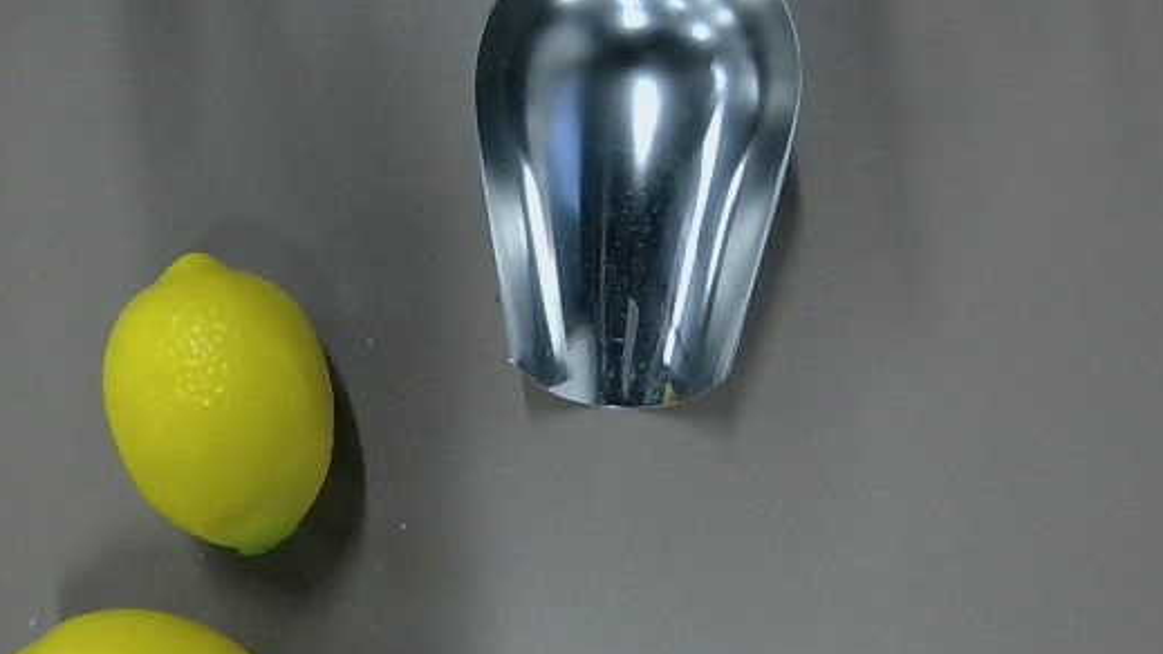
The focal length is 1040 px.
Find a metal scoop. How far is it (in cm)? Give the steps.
Position in the image: (639, 57)
Edge pixels: (480, 131), (792, 131)
Apparent size = 792 - 480 = 312 px
Actual size ~ 9.5 cm
Distance from the camera = focal length * actual size / apparent size = 1040 * 9.5 / 312 = 31.7 cm
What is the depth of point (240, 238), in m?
0.359
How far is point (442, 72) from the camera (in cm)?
35.3
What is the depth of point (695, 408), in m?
0.351
